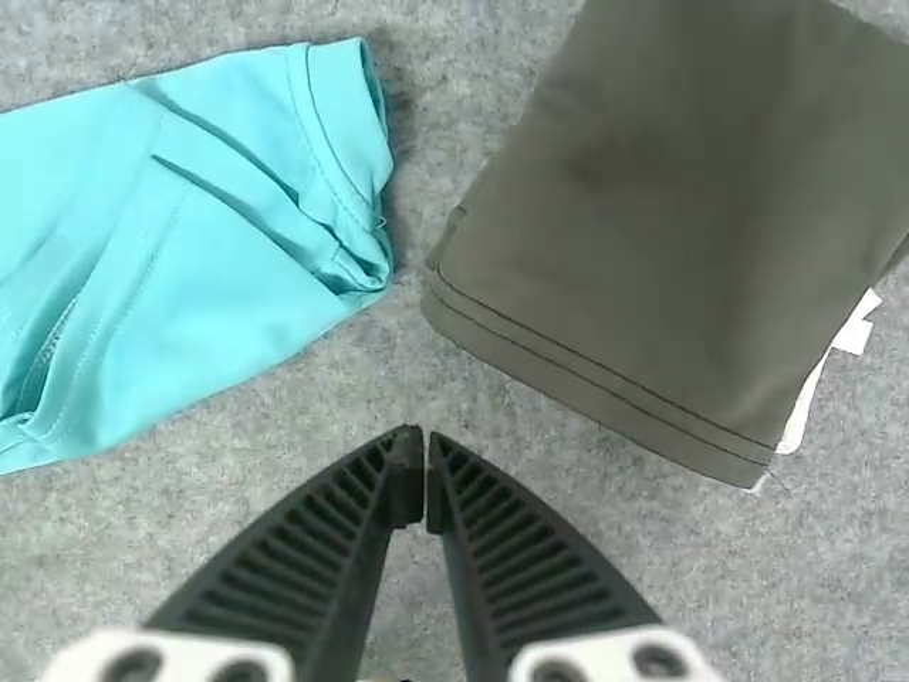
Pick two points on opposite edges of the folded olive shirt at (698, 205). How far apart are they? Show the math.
Real size ≈ 13.5 cm
Opposite edges: (531, 99), (855, 304)
Apparent size = sqrt((855 - 531)^2 + (304 - 99)^2) = 383 px
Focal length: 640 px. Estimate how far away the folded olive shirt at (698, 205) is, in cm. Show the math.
Depth = focal length * real size / apparent size = 640 * 13.5 / 383 = 22.6 cm
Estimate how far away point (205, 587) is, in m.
0.09
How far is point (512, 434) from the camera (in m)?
0.28
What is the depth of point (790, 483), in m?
0.28
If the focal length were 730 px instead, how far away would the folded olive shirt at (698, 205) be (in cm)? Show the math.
Depth = focal length * real size / apparent size = 730 * 13.5 / 383 = 25.7 cm
